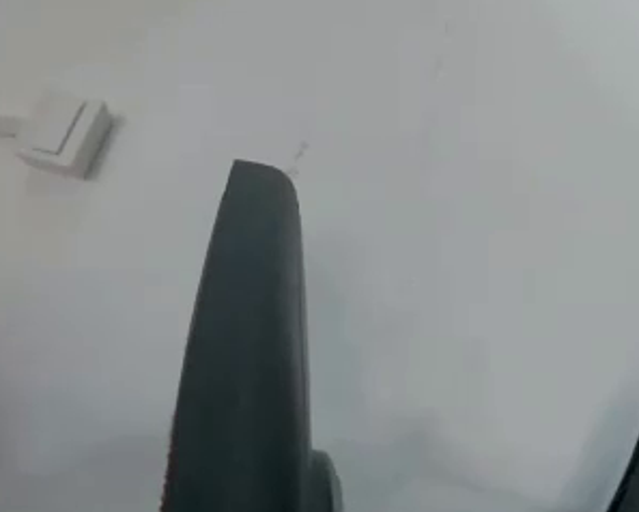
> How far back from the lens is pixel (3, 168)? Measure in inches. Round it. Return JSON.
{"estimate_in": 12}
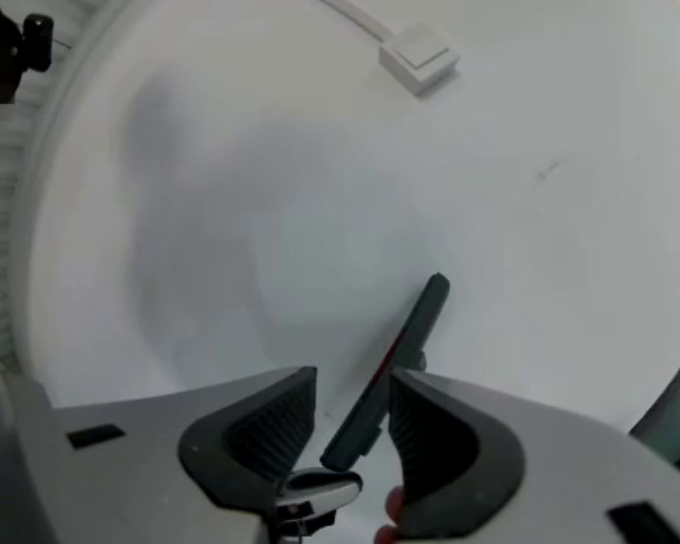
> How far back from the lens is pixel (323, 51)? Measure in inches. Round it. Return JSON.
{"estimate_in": 11}
